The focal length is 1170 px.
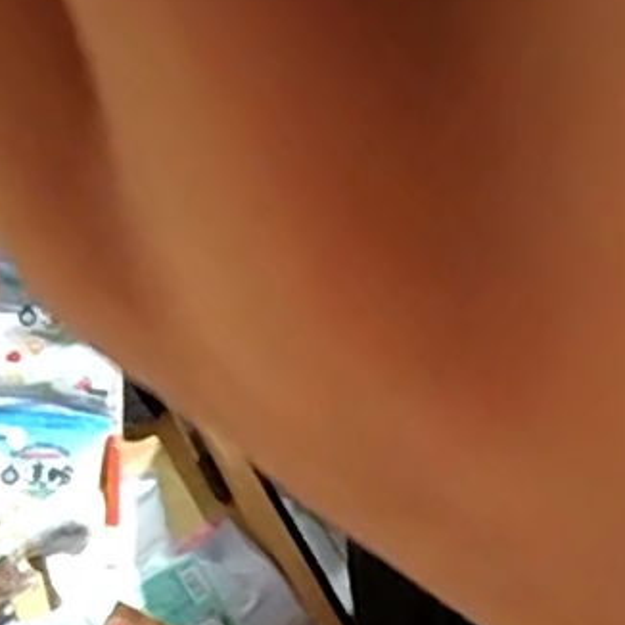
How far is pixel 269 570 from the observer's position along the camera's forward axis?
2.641 ft

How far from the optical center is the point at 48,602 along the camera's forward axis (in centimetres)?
78.3

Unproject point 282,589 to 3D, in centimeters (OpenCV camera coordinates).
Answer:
(-2.0, 19.2, 79.9)

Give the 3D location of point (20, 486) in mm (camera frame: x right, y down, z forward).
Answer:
(-204, 121, 803)

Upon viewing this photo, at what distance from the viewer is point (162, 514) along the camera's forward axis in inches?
32.28

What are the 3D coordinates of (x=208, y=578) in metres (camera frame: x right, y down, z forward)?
(-0.072, 0.183, 0.791)

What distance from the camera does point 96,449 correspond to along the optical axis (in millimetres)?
810

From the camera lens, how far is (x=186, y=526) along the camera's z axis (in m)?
0.821

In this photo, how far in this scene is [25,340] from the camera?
805 mm

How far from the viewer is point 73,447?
811 mm

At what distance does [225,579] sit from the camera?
2.599ft

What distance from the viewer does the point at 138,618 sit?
29.60 inches
